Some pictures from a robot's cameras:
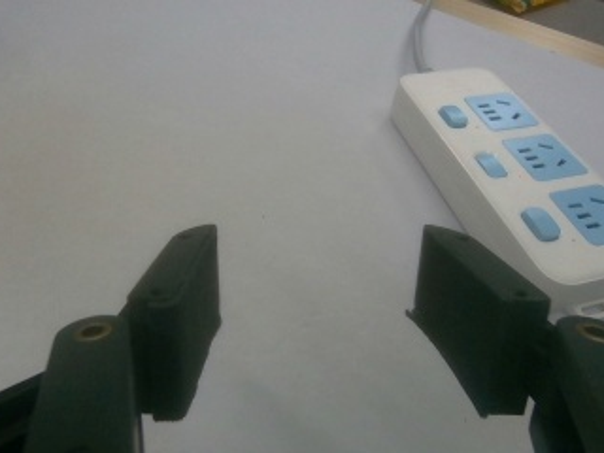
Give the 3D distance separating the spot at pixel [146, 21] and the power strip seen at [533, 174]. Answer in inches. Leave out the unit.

12.8

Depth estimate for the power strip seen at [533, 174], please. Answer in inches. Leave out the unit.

8.6

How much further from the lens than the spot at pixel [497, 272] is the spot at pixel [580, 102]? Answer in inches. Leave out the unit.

9.4

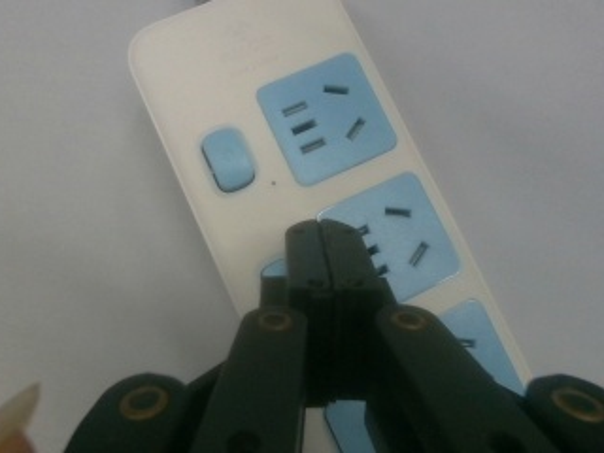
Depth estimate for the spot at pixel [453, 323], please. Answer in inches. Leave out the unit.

4.7

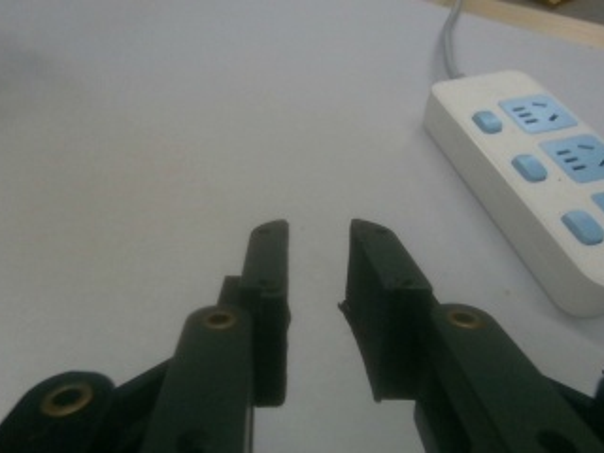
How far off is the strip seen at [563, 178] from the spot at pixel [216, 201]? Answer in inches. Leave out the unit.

7.5

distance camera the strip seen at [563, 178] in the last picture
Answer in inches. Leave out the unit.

8.5

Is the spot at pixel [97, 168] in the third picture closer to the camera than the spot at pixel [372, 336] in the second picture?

no

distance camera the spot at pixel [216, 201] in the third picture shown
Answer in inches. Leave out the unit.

9.8

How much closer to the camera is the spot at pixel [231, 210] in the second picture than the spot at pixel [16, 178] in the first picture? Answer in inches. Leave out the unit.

4.3

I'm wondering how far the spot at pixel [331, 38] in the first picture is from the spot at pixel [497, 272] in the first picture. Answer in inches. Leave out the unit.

12.7

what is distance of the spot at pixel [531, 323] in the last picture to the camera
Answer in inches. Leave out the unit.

7.8

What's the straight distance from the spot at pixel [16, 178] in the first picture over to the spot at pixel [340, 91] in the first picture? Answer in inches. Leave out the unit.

8.7

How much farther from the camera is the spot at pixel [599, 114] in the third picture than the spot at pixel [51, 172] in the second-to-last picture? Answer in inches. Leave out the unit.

6.2

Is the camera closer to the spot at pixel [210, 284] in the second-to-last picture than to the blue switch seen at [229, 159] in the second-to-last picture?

no

